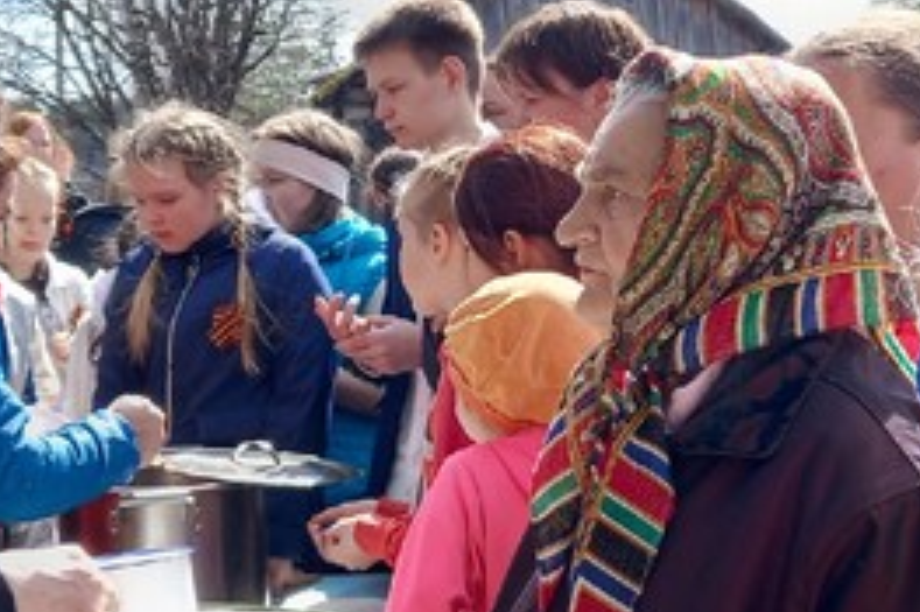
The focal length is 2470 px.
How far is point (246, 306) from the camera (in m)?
4.044
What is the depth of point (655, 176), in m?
2.440
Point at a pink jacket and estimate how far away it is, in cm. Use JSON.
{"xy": [453, 606], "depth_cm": 263.4}
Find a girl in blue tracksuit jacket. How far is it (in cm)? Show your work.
Pixel: (215, 306)
Edge pixels: (152, 110), (299, 557)
Size in the image = √((299 - 152)² + (557 - 110)²) = 471 px
Physical size ≈ 78.5 cm
Distance from the camera = focal length · physical size / size in the image = 2470 · 78.5 / 471 = 411.7 cm
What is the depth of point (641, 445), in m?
2.301
